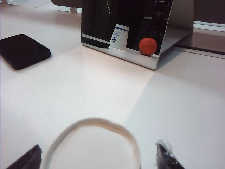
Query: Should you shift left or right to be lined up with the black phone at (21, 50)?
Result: Left
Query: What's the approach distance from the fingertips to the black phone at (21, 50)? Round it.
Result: 27 cm
